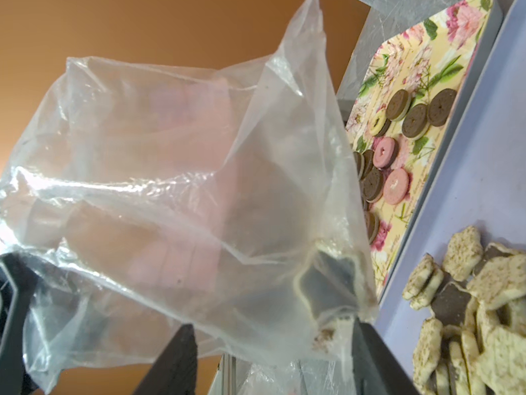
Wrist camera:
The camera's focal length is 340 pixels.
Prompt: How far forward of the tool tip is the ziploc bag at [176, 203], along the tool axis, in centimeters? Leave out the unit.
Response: 3.1

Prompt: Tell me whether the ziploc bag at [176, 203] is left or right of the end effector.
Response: left

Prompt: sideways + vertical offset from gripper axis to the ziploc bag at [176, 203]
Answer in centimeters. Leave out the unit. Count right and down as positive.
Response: (-3.4, -2.2)

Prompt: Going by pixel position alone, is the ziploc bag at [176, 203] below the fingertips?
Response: no

